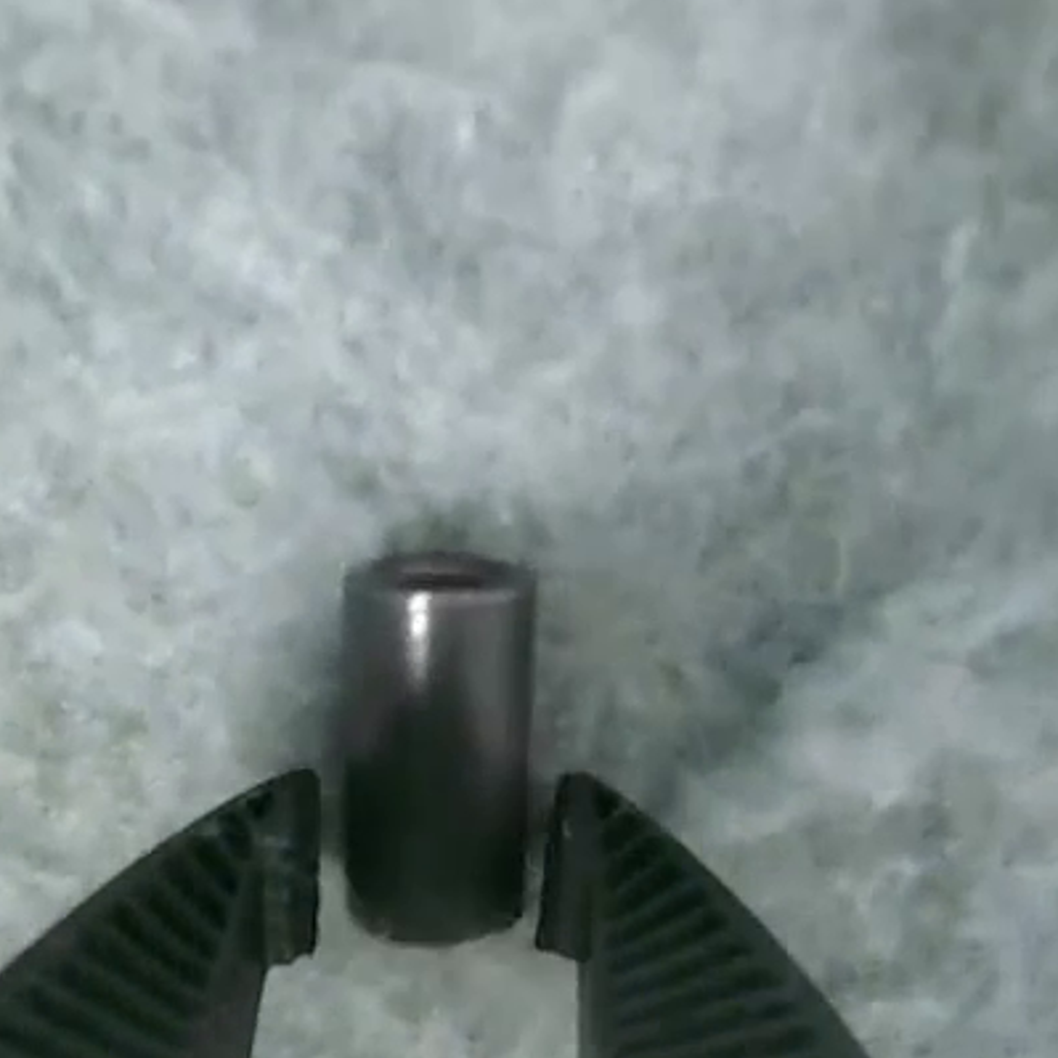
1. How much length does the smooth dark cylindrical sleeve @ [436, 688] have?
3.7 centimeters
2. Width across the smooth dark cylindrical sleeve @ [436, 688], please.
1.8 centimeters
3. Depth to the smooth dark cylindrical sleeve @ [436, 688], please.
10.5 centimeters
